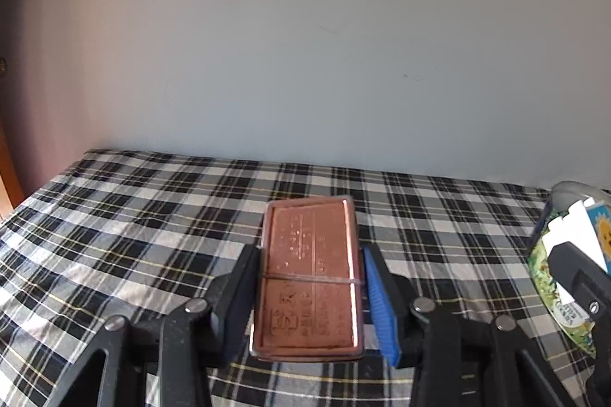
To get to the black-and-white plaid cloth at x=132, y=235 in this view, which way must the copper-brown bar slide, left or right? left
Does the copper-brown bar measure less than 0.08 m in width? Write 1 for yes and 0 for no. 1
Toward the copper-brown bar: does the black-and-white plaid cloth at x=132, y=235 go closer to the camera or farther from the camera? closer
